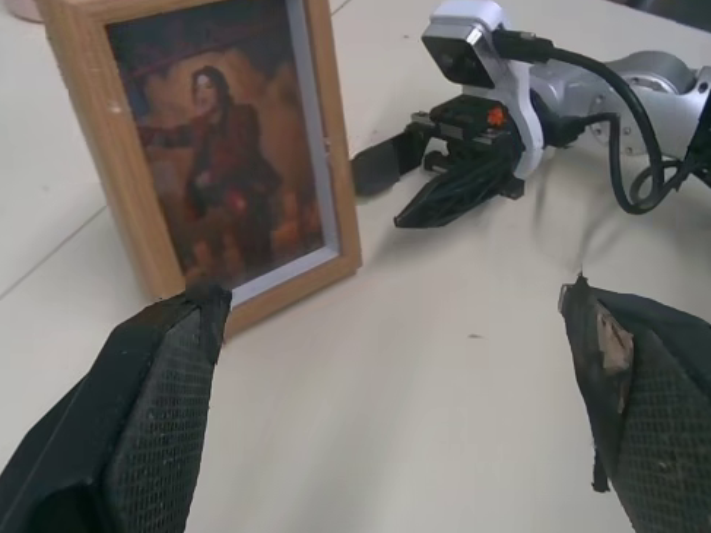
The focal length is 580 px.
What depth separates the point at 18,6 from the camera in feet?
1.413

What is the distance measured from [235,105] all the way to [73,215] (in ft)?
0.457

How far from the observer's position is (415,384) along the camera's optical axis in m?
0.281

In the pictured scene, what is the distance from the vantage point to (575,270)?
1.120 feet

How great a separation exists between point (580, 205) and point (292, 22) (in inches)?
9.10

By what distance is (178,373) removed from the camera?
3.15 inches

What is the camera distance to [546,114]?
0.351 m

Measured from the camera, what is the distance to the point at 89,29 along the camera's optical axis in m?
0.189

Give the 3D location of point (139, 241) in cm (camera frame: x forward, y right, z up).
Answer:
(23.3, -8.8, 1.0)

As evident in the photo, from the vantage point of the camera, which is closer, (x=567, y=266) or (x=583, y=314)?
(x=583, y=314)

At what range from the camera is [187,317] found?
0.086 metres

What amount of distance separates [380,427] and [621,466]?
18.8cm

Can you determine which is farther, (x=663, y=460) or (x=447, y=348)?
(x=447, y=348)

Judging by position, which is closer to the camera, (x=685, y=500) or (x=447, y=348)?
(x=685, y=500)

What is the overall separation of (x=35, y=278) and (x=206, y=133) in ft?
0.427

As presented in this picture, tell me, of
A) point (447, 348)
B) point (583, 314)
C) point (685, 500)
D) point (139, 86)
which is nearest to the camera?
point (685, 500)

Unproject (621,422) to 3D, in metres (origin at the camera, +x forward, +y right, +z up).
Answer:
(0.083, 0.038, -0.023)

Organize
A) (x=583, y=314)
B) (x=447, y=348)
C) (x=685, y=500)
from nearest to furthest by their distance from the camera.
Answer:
1. (x=685, y=500)
2. (x=583, y=314)
3. (x=447, y=348)

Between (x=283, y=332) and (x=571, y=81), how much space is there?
0.226 metres

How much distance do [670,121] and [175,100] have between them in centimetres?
27.4

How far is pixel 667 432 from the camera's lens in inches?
2.84

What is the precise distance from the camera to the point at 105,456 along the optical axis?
0.059 m

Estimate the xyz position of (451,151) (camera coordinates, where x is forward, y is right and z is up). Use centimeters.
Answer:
(35.3, 5.9, 7.1)
